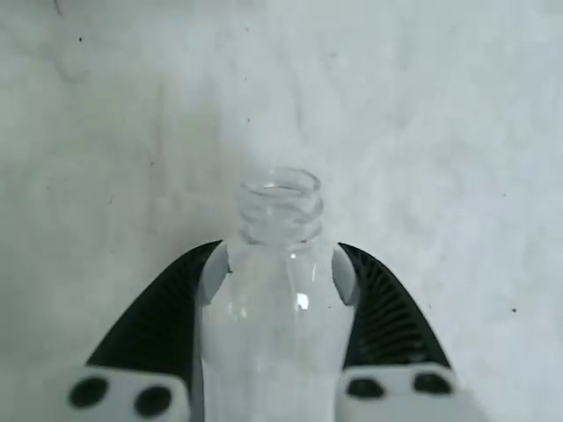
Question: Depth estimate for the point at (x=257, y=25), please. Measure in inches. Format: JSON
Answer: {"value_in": 5.6}

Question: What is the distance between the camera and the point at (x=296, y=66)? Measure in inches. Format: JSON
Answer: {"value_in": 5.7}

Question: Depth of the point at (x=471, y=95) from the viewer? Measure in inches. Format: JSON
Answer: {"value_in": 5.8}

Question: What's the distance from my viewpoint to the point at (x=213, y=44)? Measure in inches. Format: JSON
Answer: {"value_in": 5.6}

